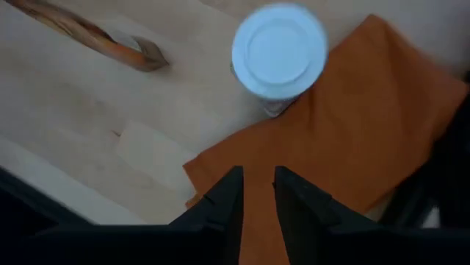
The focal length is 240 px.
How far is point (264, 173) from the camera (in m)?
0.21
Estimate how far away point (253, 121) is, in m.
0.22
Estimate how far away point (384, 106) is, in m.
0.19
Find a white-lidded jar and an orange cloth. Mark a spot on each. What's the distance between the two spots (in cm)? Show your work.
White-lidded jar: at (280, 47), depth ≈ 10.9 cm
Orange cloth: at (353, 136), depth ≈ 19.6 cm
Difference across the image ≈ 8.7 cm
Depth difference = 19.6 - 10.9 = 8.7 cm
Straight-line distance = √(difference across the image² + depth difference²) = √(8.7² + 8.7²) = 12.3 cm
